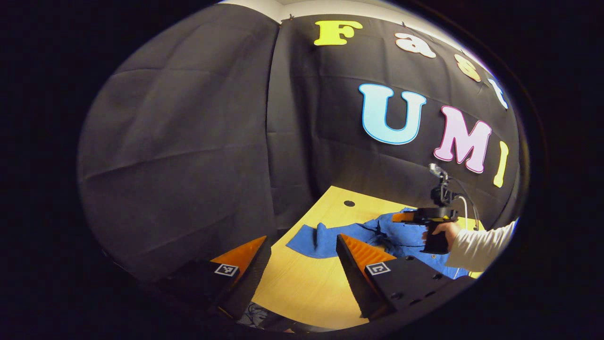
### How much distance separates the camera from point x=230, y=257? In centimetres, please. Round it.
10 centimetres

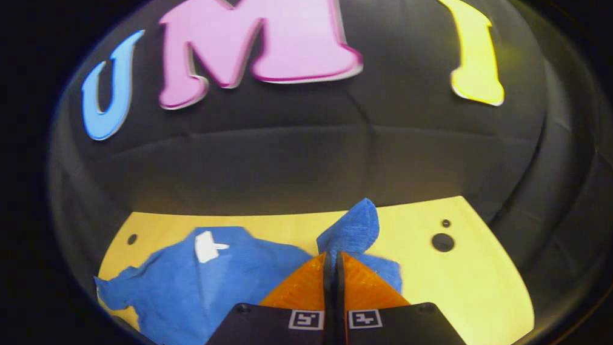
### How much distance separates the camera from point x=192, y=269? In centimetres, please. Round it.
32 centimetres

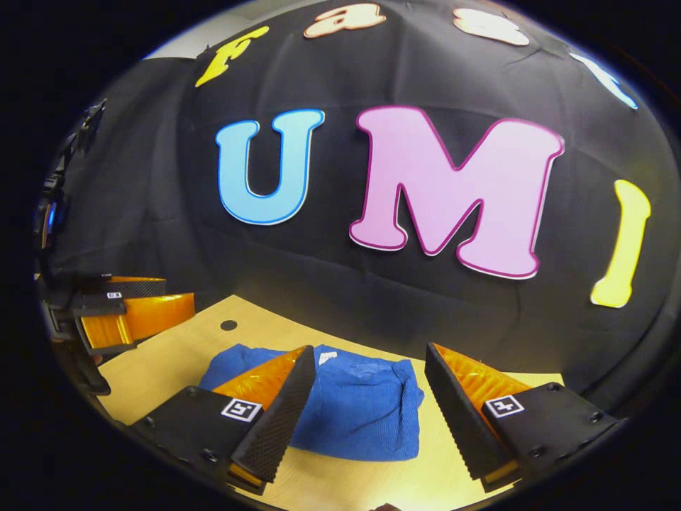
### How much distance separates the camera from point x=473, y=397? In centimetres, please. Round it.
7 centimetres

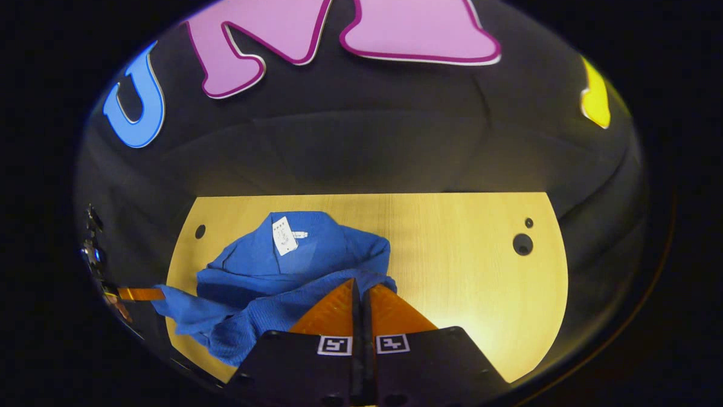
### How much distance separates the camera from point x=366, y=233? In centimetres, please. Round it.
37 centimetres

